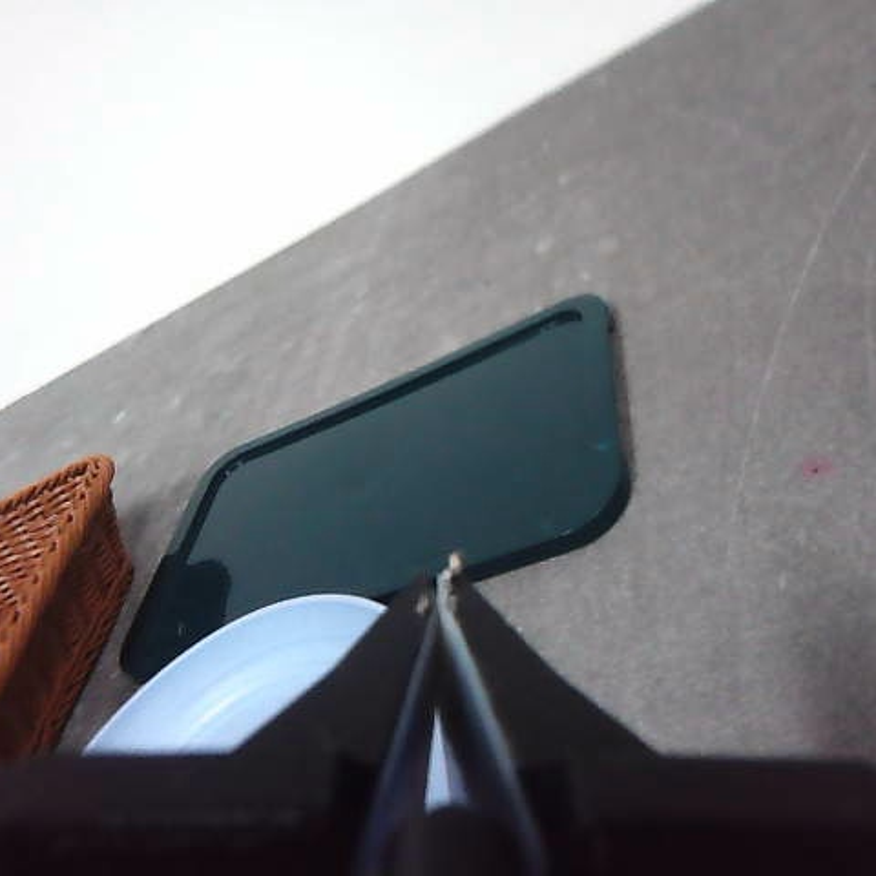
Prompt: Measure the gap from the fingertips to the plate @ (249, 677). Report lengths in cm.
Response: It's 23 centimeters.

